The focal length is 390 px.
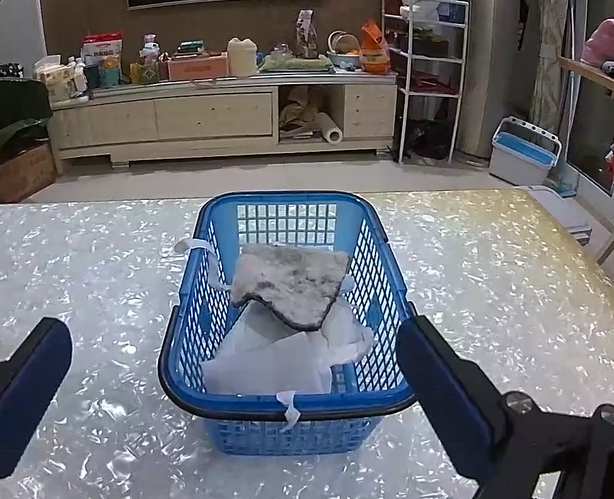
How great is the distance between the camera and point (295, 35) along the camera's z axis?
1.727 meters

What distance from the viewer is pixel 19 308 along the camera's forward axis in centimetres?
41.1

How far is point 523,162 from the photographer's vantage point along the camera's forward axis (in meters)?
1.645

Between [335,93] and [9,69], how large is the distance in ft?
5.588

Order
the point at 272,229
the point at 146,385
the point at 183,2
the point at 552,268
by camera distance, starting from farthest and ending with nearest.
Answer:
the point at 183,2 → the point at 552,268 → the point at 272,229 → the point at 146,385

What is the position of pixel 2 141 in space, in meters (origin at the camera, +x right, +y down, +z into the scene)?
(-1.227, -0.419, 1.179)

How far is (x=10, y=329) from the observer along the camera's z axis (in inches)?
14.96

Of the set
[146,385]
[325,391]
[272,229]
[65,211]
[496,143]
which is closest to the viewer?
[325,391]

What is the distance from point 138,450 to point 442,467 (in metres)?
0.271

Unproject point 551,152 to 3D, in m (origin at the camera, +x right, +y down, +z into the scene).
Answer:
(1.275, -0.436, 1.652)

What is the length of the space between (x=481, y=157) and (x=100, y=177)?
6.323 feet

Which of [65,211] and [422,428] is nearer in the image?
[422,428]

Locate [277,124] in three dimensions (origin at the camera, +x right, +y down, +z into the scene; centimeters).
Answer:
(-12.7, -57.0, 171.0)

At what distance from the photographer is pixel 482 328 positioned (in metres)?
0.434

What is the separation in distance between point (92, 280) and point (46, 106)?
47.85 inches

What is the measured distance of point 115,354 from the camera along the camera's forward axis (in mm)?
381

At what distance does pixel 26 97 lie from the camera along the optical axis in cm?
118.2

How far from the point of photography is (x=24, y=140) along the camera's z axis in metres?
1.403

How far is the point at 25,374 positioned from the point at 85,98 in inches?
69.41

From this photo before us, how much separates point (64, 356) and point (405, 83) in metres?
1.825

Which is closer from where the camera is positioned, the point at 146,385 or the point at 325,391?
the point at 325,391

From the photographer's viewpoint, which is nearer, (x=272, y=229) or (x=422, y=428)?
(x=422, y=428)

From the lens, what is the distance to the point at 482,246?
0.569 metres
